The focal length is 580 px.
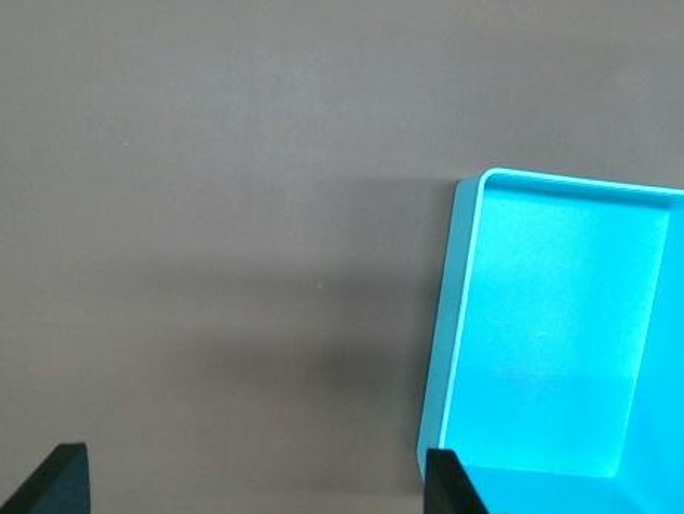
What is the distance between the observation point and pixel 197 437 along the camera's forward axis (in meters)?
0.593

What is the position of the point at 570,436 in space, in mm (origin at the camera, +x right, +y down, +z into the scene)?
(242, 191, 627)

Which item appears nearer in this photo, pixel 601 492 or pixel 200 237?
pixel 200 237

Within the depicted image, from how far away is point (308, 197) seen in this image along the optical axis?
570mm

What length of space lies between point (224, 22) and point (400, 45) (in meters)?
0.171

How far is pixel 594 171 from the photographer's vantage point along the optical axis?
59.1cm

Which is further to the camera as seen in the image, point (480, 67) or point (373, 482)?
point (373, 482)

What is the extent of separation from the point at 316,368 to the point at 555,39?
15.88 inches

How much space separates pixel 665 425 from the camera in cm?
57.8

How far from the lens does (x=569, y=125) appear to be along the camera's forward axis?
0.583 metres

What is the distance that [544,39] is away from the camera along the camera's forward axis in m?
0.569

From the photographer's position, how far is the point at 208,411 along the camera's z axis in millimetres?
590

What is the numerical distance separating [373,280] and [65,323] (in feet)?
1.042

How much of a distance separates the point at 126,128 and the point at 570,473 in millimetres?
587

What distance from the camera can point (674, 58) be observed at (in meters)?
0.583

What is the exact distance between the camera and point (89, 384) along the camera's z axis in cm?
57.6

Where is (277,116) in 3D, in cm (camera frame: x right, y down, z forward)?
(-6.4, -13.7, 55.6)

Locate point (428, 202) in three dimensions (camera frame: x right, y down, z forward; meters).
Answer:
(0.085, -0.055, 0.580)

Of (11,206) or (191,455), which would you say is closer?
(11,206)

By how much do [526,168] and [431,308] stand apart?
0.169 metres

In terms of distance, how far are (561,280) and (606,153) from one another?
0.134 metres
